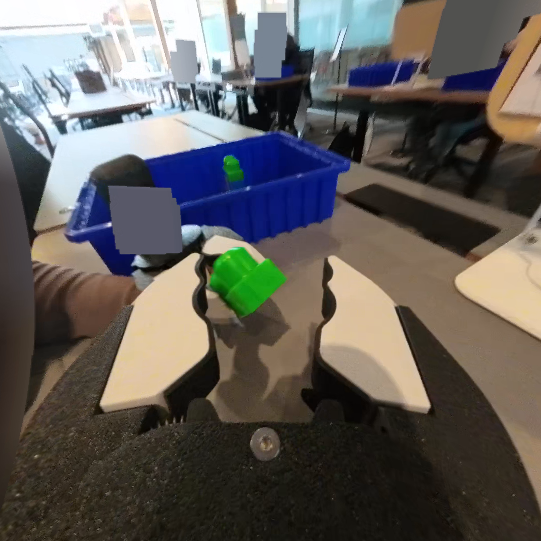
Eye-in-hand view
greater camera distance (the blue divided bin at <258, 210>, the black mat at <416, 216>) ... The black mat.
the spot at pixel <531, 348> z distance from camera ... 25 centimetres.
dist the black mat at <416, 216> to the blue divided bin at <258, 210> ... 29 centimetres.
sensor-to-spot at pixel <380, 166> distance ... 263 centimetres.
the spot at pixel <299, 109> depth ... 314 centimetres.
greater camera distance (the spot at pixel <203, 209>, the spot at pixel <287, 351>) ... The spot at pixel <203, 209>.
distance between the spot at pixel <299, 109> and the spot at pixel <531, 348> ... 358 centimetres.
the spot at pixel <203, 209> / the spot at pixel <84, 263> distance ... 25 centimetres.
